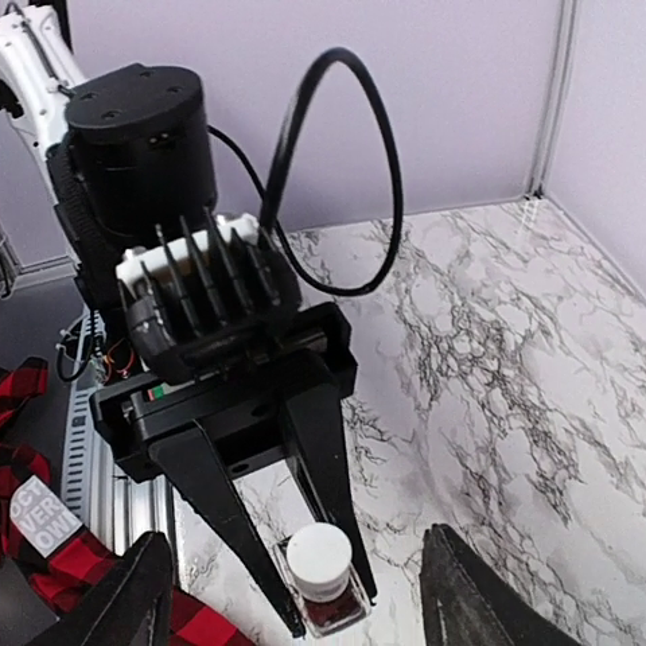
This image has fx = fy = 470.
### How far do the arm's fingertips sit from the white cap at (319, 548)? Roughly is fine.
24 millimeters

